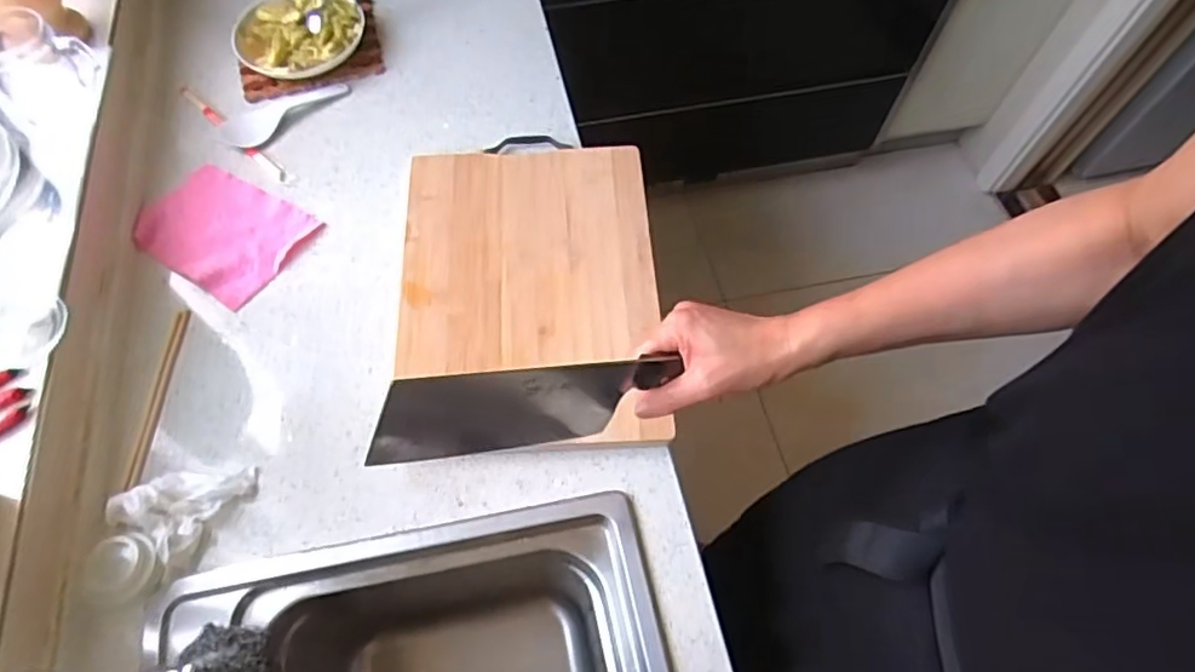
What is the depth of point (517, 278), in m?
0.747
